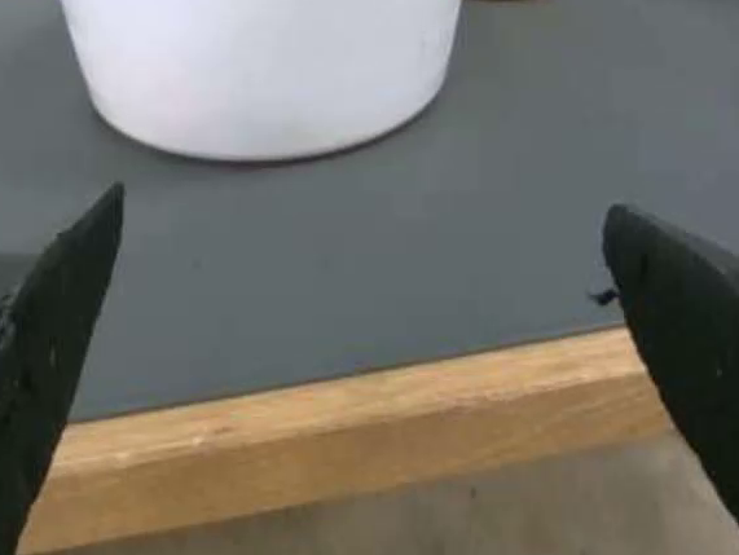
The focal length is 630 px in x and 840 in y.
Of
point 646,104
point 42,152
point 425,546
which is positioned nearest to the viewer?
point 42,152

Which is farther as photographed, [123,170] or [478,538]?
[478,538]

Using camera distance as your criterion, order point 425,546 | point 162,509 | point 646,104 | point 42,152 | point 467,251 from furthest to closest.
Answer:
1. point 425,546
2. point 646,104
3. point 42,152
4. point 467,251
5. point 162,509

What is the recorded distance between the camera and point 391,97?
27.4 cm

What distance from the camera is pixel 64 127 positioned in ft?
0.948

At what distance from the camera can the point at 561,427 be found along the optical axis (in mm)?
202

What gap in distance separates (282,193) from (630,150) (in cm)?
15.4

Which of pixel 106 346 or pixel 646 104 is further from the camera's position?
pixel 646 104

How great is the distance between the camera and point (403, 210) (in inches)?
9.76

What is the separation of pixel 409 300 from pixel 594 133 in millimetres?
135

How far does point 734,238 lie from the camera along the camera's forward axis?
0.788ft

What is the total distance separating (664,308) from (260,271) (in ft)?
0.458

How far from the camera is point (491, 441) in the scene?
19.8cm

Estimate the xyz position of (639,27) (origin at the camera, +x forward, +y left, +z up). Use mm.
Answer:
(392, -163, 115)

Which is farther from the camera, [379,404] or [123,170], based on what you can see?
[123,170]

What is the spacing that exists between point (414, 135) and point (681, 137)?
0.391 ft

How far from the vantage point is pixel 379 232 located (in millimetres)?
238

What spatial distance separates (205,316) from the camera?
0.668 feet

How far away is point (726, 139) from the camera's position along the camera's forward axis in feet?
0.965

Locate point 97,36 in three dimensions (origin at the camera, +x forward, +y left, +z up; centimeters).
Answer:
(25.2, 11.5, 7.6)

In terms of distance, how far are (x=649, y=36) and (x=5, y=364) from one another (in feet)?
1.265

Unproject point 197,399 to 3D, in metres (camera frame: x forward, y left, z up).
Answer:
(0.181, 0.050, -0.026)

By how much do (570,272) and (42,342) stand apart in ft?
0.582
